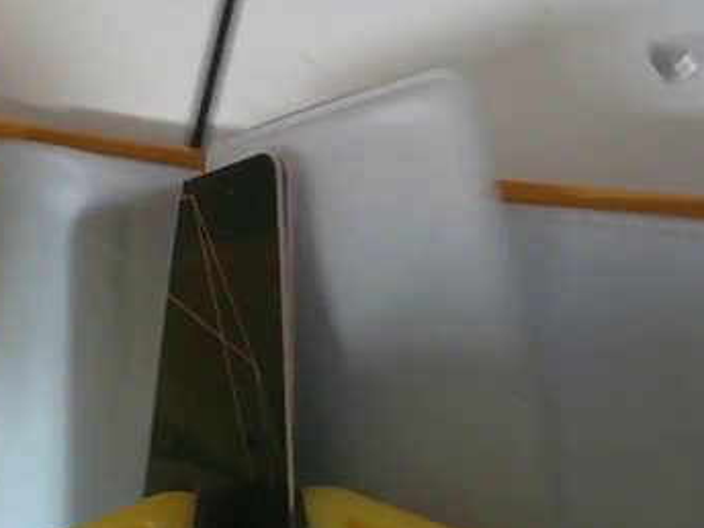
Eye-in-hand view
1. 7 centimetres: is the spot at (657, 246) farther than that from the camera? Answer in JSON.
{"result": true}
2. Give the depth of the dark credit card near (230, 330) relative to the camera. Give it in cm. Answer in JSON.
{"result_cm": 10.7}
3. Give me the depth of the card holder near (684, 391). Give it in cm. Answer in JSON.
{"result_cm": 10.6}
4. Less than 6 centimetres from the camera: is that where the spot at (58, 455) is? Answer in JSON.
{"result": false}
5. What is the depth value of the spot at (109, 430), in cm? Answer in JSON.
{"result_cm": 13.4}
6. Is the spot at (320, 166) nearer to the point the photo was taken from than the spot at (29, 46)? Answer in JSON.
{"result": true}
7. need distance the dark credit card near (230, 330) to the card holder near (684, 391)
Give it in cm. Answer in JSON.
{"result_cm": 5.7}
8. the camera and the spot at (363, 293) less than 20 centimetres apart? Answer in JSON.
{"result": true}
